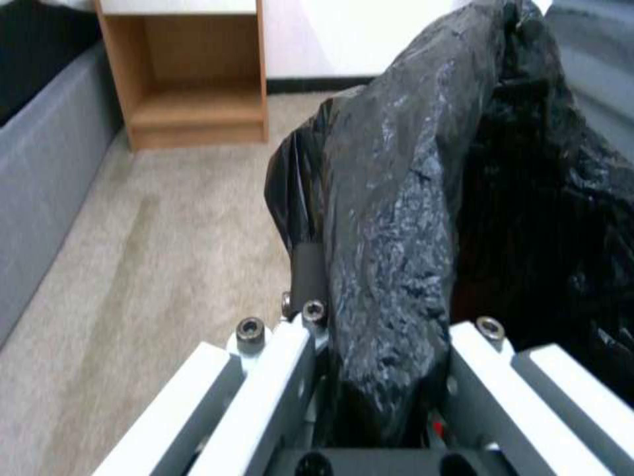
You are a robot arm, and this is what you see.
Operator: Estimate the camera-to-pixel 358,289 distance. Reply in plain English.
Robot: Pixel 358,289 sits about 92 mm away.
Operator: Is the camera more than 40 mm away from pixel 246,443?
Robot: Yes
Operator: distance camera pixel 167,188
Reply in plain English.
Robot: Roughly 827 mm from the viewpoint.
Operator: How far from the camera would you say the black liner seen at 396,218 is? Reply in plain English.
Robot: Its depth is about 94 mm.
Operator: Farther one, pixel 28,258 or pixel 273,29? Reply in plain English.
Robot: The more distant is pixel 273,29.
